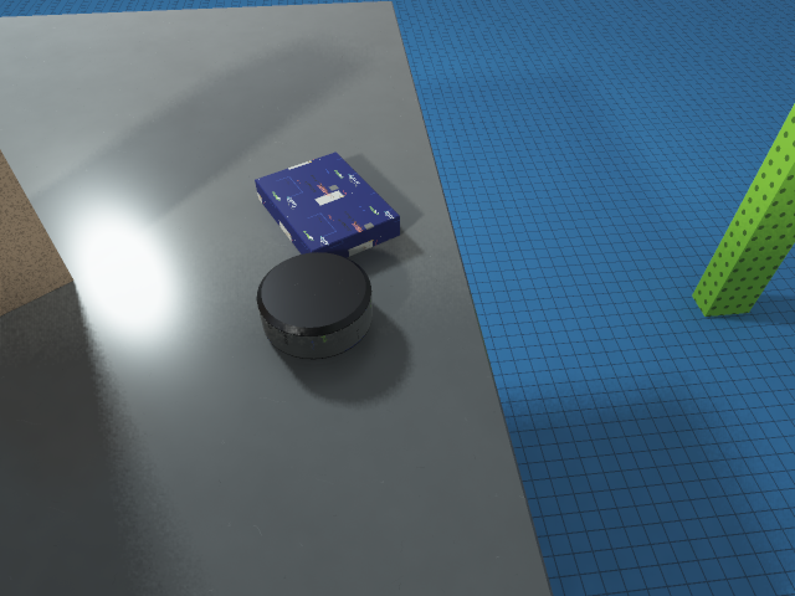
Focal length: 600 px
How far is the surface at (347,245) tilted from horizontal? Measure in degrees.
89
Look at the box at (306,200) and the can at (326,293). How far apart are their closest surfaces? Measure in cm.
1.0
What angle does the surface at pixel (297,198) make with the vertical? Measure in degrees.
90
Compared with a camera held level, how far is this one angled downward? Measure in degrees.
47
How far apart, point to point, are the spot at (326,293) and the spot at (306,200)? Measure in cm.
12.8
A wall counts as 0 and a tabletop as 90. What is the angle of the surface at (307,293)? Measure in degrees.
90
